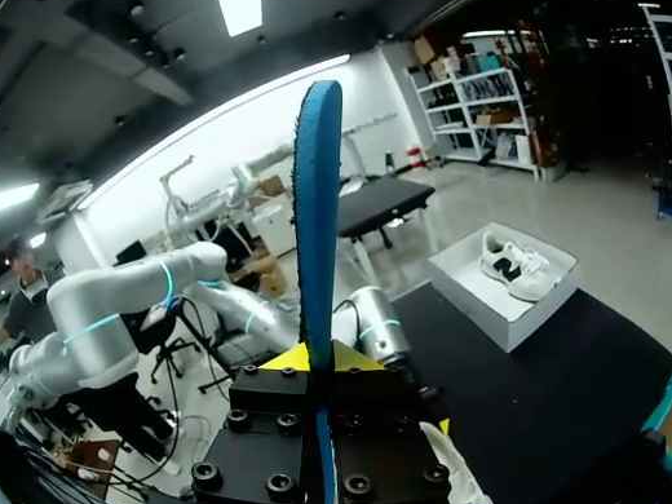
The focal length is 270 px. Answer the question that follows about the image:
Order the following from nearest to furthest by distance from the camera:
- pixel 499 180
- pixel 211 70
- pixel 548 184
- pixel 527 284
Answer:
pixel 527 284 < pixel 548 184 < pixel 499 180 < pixel 211 70

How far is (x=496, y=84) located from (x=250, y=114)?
392.3cm

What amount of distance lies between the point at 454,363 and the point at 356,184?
2.083 metres

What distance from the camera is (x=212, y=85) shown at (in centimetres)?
378.2

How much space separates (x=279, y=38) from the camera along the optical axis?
12.030 feet

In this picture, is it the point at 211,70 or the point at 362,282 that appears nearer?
the point at 362,282

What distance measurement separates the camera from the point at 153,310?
171.3cm

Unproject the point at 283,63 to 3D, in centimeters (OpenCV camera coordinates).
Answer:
(-88.4, -328.5, 390.6)

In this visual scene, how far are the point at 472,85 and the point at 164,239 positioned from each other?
585.0 cm

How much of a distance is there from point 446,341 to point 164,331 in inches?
99.15

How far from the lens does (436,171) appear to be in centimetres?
455.0

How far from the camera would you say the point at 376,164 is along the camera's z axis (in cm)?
478.0

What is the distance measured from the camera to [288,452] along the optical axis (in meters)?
0.058

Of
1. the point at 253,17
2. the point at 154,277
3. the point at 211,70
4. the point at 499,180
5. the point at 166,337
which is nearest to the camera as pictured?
the point at 154,277

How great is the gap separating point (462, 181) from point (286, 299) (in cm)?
299.7

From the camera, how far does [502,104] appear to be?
2.828 meters

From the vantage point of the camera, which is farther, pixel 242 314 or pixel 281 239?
pixel 281 239

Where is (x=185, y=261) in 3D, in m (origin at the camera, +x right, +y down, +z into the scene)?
(-0.350, 0.025, 0.570)

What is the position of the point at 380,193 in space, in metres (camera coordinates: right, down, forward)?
(0.330, -0.432, 1.970)

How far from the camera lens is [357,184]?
7.985 ft

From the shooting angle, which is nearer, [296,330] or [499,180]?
[296,330]

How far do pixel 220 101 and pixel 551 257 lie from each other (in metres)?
4.989

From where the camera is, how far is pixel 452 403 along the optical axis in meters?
0.472
